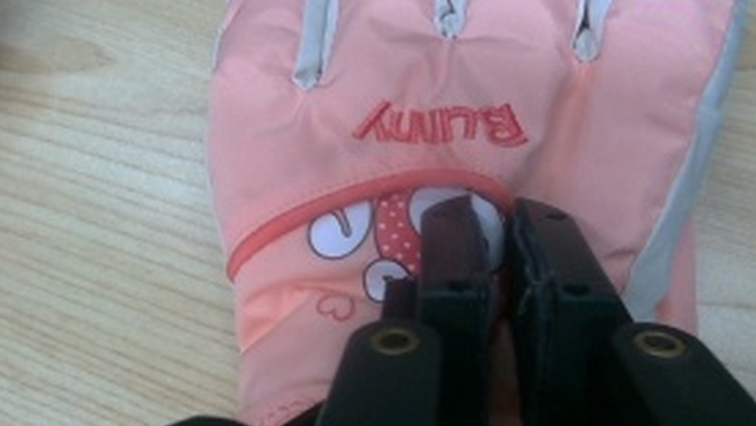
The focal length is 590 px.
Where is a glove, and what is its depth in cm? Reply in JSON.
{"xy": [440, 69], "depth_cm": 10.4}
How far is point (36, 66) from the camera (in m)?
0.147
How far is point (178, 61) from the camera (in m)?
0.149
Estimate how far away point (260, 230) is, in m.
0.097
